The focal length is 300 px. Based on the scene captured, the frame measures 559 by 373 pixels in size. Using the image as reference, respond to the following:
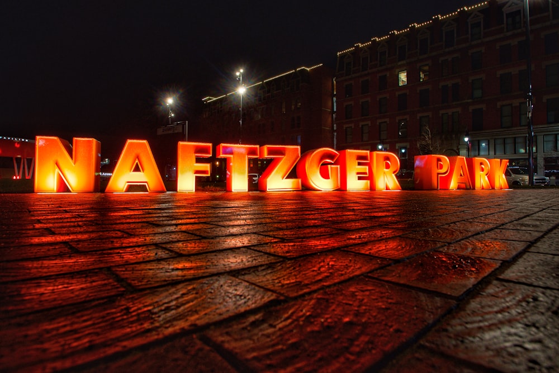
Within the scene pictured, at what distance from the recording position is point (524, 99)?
26422 millimetres

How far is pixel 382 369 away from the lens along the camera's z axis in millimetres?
641

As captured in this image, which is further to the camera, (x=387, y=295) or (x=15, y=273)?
(x=15, y=273)

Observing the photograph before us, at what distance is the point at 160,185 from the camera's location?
29.6ft

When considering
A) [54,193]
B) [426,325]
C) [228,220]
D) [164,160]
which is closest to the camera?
[426,325]

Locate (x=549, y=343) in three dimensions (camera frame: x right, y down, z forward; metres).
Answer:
(0.68, 0.39, 0.75)

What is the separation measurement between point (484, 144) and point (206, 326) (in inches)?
1340

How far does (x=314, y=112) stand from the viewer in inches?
1646

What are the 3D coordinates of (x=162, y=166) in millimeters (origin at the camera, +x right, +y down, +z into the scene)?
(-8258, -1419, 21234)

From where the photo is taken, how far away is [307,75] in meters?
41.8

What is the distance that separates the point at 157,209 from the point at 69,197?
12.5ft

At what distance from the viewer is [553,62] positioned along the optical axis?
2516 centimetres

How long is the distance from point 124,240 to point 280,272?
1310mm

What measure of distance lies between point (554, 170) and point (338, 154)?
83.4 ft

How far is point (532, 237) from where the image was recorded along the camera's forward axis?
2.16 m

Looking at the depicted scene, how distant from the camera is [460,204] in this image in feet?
17.4

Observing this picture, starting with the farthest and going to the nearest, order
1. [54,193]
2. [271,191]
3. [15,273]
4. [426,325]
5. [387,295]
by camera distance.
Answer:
[271,191]
[54,193]
[15,273]
[387,295]
[426,325]

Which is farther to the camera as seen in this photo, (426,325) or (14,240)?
(14,240)

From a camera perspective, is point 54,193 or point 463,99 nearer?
point 54,193

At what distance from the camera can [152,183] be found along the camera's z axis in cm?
890

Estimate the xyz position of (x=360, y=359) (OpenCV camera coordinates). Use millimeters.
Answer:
(184, 391, 681)

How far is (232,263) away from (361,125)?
36.3m

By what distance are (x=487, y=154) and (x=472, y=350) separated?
33706 millimetres
